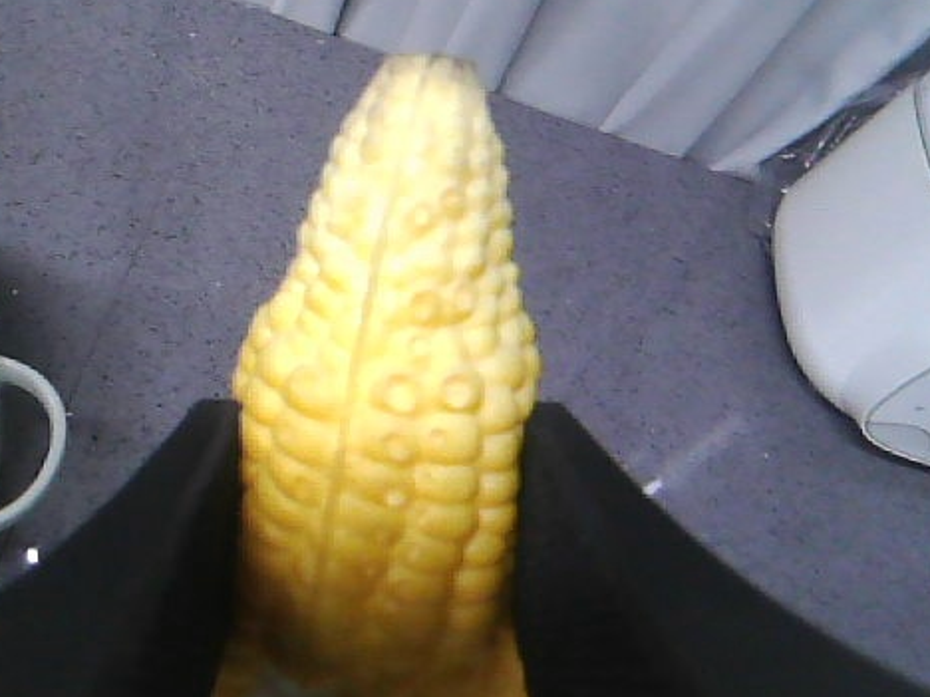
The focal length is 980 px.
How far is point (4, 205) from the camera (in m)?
0.54
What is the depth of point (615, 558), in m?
0.08
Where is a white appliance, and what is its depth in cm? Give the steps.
Pixel: (897, 231)
Opposite edges: (896, 98), (896, 453)
Size in pixels = 453 − 98 = 355 px
Physical size ≈ 21.3 cm
Distance from the camera = focal length × physical size / size in pixels = 980 × 21.3 / 355 = 58.8 cm
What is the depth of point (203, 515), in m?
0.09
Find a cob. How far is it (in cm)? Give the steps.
Pixel: (386, 380)
Opposite edges: (234, 393), (530, 403)
Size in pixels = √((530 − 234)² + (403 − 393)²) = 296 px
Physical size ≈ 3.4 cm
Distance from the camera = focal length × physical size / size in pixels = 980 × 3.4 / 296 = 11.3 cm
